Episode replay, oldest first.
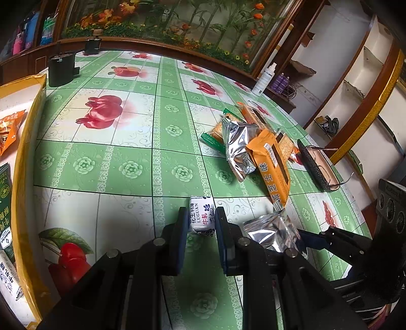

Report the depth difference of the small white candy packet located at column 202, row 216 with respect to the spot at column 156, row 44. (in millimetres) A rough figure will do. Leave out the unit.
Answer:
-711
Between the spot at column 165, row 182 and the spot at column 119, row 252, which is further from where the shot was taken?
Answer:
spot at column 165, row 182
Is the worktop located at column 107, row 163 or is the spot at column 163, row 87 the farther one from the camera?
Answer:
spot at column 163, row 87
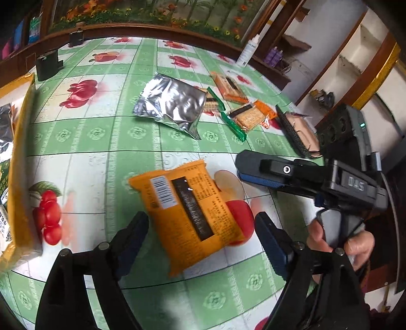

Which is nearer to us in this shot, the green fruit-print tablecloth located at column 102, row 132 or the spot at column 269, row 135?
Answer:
green fruit-print tablecloth located at column 102, row 132
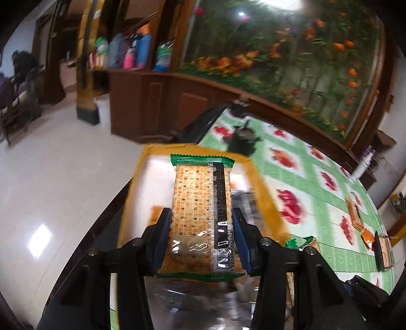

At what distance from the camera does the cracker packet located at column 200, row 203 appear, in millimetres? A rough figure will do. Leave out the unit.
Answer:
117
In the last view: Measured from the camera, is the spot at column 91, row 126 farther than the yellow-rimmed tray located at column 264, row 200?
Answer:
Yes
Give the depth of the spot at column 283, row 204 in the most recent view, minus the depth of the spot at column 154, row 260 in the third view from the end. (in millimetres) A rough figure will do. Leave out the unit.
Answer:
212
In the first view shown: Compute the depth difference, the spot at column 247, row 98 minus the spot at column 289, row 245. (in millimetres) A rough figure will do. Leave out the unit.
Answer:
363
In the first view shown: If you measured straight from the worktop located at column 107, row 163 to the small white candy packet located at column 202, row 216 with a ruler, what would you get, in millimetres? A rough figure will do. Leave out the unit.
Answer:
103
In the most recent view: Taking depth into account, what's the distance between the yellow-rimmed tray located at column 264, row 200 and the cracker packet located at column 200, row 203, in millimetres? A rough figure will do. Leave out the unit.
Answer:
147
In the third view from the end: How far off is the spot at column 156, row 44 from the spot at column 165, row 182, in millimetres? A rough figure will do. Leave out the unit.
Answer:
1199
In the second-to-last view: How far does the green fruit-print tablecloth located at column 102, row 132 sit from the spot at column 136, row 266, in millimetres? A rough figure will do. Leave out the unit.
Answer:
154
